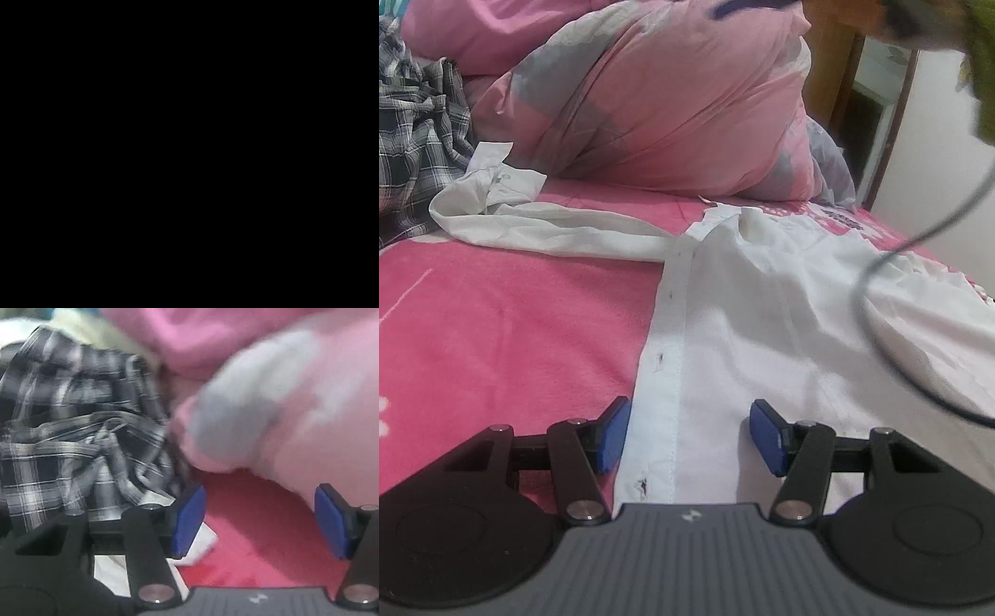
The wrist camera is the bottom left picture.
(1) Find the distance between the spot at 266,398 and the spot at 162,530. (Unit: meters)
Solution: Roughly 0.186 meters.
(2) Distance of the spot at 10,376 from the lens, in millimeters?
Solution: I'd say 367 millimeters.
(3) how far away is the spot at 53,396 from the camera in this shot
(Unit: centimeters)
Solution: About 37.9 centimeters from the camera.
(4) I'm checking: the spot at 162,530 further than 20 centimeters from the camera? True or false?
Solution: False.
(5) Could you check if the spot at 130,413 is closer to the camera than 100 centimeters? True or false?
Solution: True.
